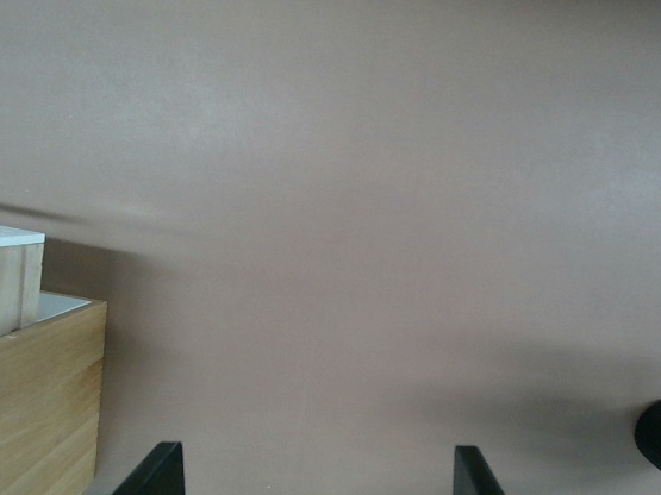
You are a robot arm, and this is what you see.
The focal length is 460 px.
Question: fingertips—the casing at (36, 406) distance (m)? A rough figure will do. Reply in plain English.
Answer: The gap between the jaw tips and the casing at (36, 406) is about 0.44 metres.

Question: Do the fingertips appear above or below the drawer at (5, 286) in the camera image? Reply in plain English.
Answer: In the camera image, the fingertips are below the drawer at (5, 286).

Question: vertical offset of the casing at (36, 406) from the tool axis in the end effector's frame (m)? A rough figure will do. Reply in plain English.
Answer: The up/down offset of the casing at (36, 406) from the tool axis, in the tool frame, is 0.10 metres down.

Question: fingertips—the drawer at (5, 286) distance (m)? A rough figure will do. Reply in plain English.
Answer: The gap between the jaw tips and the drawer at (5, 286) is about 0.39 metres.

